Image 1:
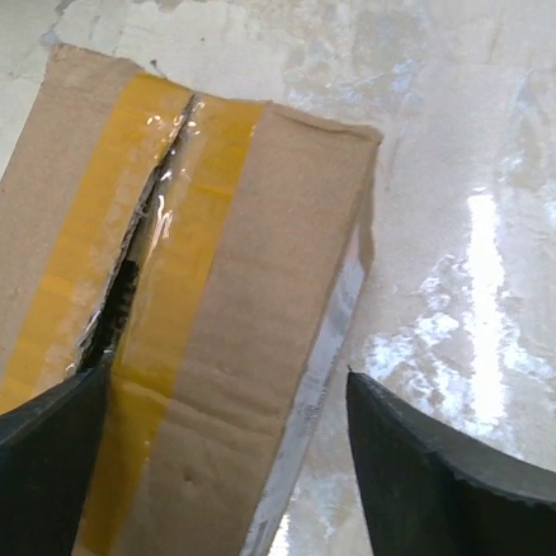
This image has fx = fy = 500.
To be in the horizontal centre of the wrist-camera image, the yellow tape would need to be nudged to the right.
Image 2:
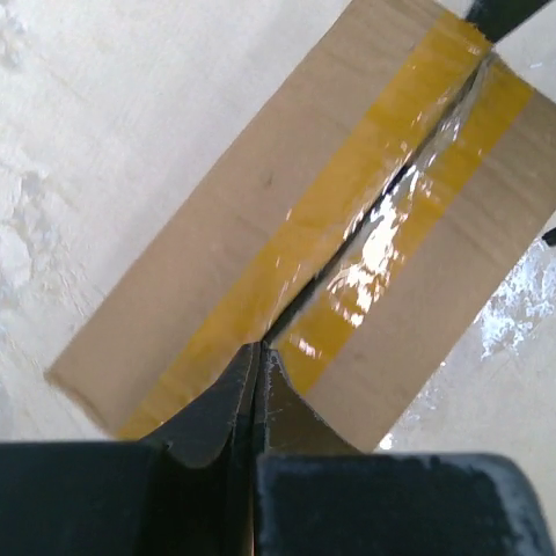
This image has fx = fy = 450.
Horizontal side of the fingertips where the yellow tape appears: right
